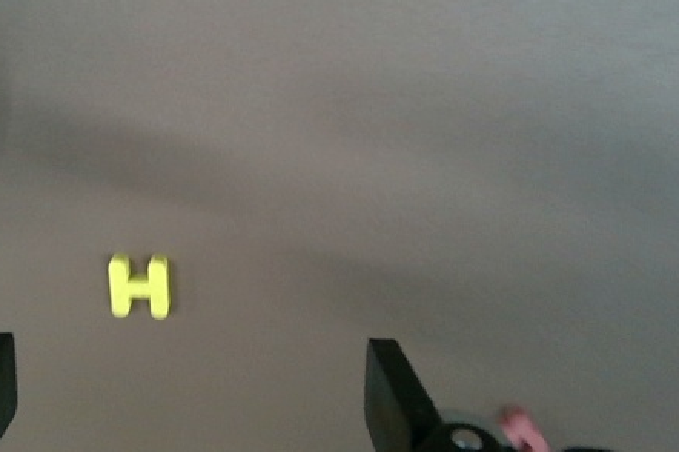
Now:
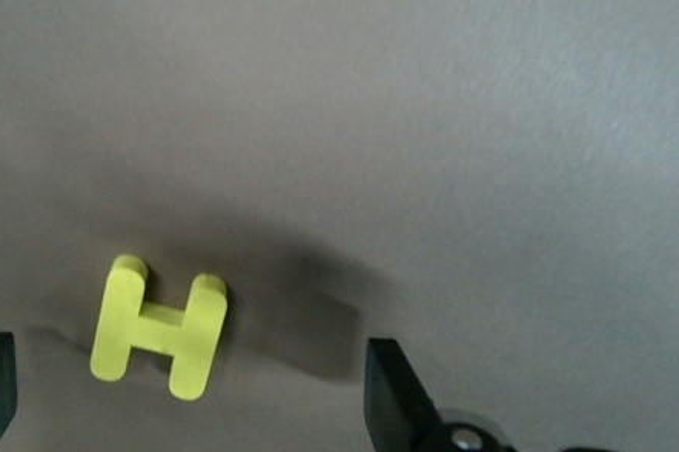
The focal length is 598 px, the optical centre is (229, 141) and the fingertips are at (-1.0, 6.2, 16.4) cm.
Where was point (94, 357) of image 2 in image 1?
[112, 306]
